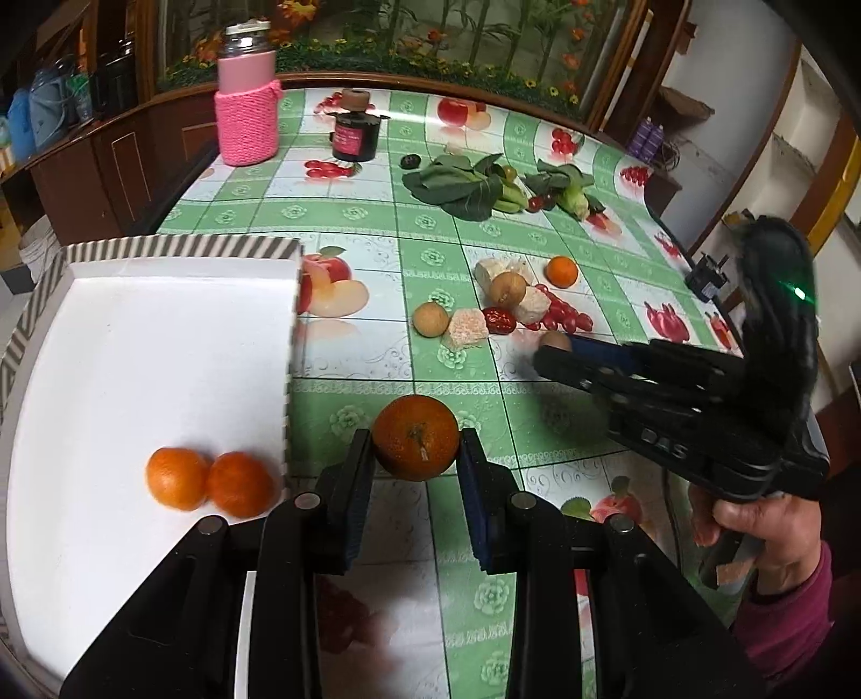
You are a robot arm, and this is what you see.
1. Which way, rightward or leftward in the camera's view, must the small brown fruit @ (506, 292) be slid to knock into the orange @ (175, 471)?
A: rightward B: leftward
B
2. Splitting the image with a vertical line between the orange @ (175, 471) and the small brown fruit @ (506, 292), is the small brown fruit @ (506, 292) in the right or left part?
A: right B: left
A
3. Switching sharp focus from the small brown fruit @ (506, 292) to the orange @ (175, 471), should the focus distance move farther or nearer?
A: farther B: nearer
B
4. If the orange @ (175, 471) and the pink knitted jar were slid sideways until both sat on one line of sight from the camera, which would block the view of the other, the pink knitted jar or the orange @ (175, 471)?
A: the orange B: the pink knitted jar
A
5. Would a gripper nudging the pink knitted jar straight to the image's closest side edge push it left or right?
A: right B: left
B
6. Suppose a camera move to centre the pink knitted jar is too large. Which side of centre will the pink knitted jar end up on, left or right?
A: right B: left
A
